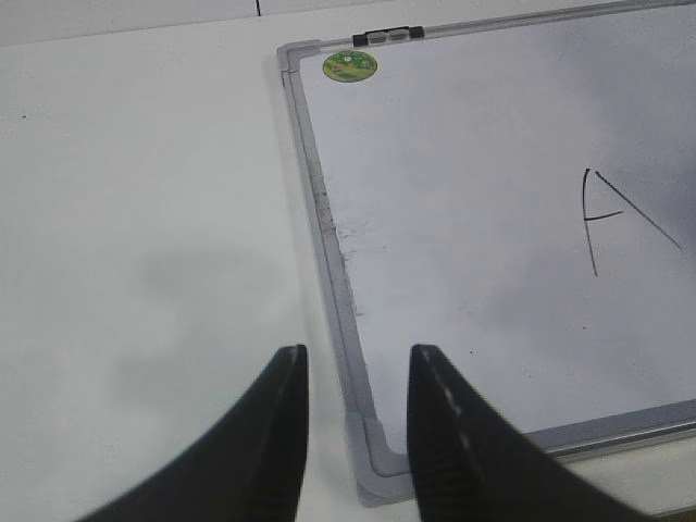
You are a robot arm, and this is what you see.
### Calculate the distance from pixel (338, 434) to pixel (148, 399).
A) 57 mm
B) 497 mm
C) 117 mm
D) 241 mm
C

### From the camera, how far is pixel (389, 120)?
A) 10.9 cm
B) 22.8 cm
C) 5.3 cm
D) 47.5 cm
D

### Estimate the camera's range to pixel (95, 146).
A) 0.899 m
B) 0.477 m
B

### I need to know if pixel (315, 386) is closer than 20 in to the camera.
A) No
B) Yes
B

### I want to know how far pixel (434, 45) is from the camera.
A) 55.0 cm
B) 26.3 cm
A

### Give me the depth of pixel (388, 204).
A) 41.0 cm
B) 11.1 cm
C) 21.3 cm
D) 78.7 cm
A

